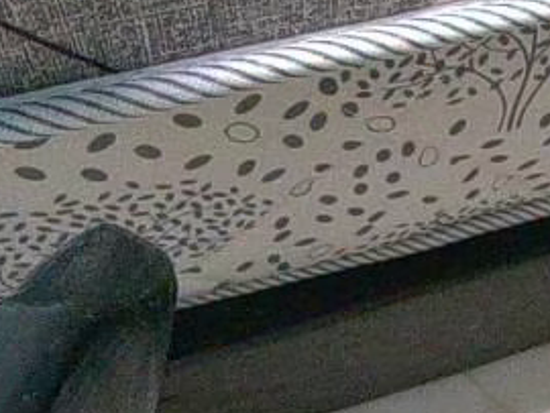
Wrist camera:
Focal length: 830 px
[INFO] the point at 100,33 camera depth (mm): 195
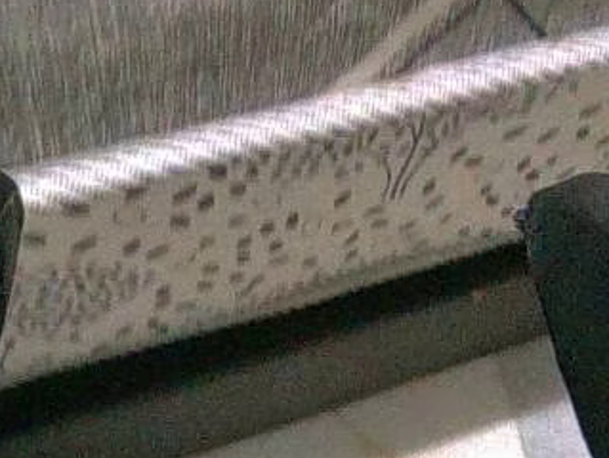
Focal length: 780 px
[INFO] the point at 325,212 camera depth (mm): 243
